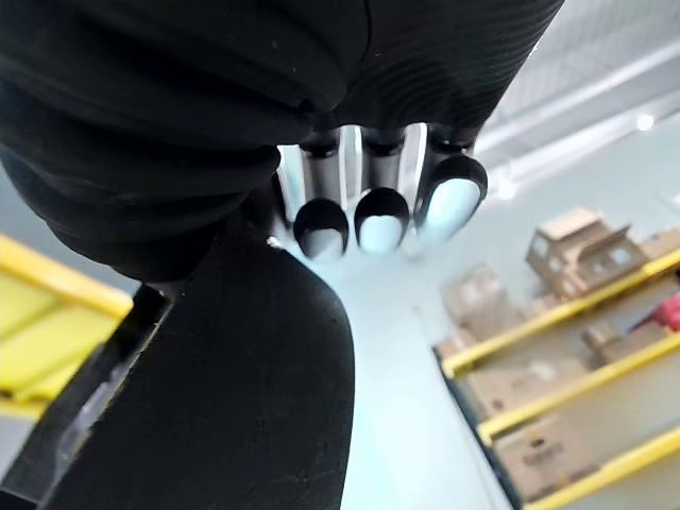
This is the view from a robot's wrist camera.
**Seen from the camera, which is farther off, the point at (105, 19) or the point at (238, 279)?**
point at (238, 279)

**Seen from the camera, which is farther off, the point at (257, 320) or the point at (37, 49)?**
point at (257, 320)

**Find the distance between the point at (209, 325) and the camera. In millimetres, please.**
69

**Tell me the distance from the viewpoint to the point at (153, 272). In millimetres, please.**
78

